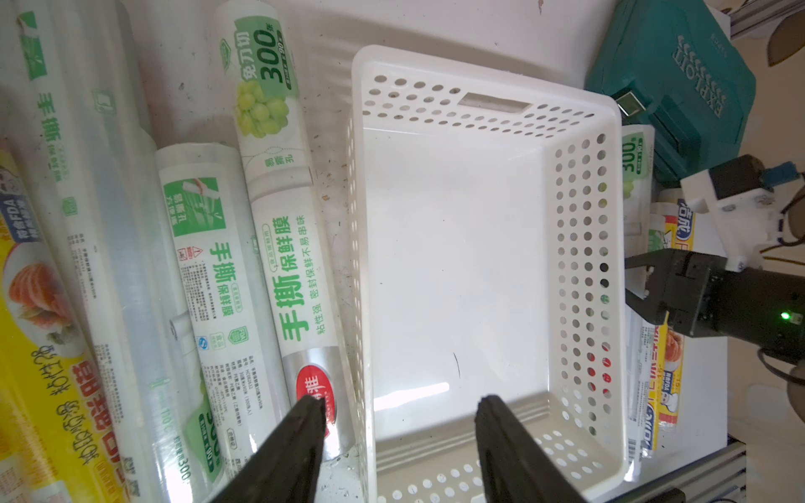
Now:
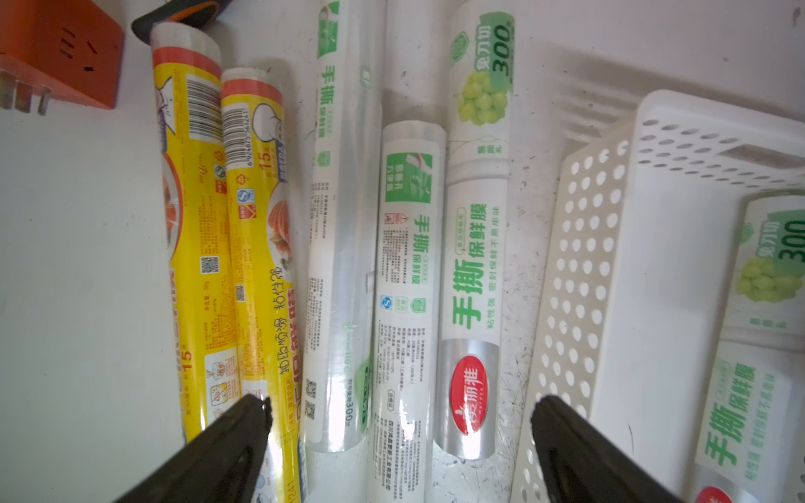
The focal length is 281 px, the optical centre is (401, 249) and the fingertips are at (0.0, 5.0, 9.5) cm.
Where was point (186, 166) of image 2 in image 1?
out of view
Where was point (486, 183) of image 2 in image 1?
[284, 195]
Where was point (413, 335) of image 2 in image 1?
[239, 368]
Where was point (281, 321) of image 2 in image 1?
[68, 406]
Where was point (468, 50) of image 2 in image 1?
[232, 59]
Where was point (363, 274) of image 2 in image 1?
[167, 321]
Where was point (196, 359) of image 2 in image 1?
out of view
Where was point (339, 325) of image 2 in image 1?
[146, 386]
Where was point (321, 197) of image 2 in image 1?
[78, 251]
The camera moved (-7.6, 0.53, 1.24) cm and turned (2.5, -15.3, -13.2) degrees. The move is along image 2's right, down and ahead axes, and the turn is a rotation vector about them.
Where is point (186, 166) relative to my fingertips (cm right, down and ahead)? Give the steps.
Match in image 1: out of view, so can't triangulate
Estimated depth ~ 18.2 cm
Right of the camera ~ -13.9 cm
Down from the camera ~ -5.1 cm
Offset = (right, down, depth) - fingertips = (-13.9, -5.1, 18.2) - (0.0, 5.0, 9.5) = (-13.9, -10.1, 8.7) cm
Is that point where the fingertips would close? no
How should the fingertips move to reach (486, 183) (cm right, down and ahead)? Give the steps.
Match in image 1: (284, 195)
Lens distortion: small
Corrected for the turn = (284, 195) rotated by (-2.5, 15.3, 13.2) degrees = (378, 195)
Parallax in x = 378 - 486 = -108 px
Pixels from centre = 378 - 401 = -23 px
Depth = (focal length * move right - pixels from centre * move ahead) / parallax = (281 * (-7.6) - (-23) * 1.24) / (-108) = (-2135.6 - (-28.52)) / (-108) = -2107.08 / (-108) = 19.5 cm
Right of the camera ~ 5.9 cm
Down from the camera ~ -4.3 cm
Offset = (right, down, depth) - fingertips = (5.9, -4.3, 19.5) - (0.0, 5.0, 9.5) = (5.9, -9.3, 10.0) cm
Is that point where the fingertips would close? no
